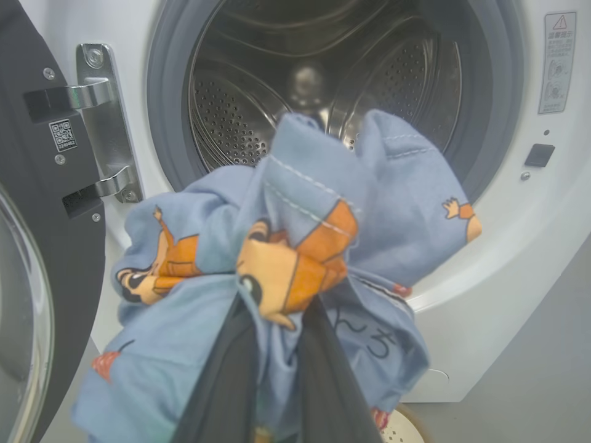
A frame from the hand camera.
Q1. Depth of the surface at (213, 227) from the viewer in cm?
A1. 9.7

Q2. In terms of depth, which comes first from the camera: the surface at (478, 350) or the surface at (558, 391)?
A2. surface at (478, 350)

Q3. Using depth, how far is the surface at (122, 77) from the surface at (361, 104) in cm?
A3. 46.1

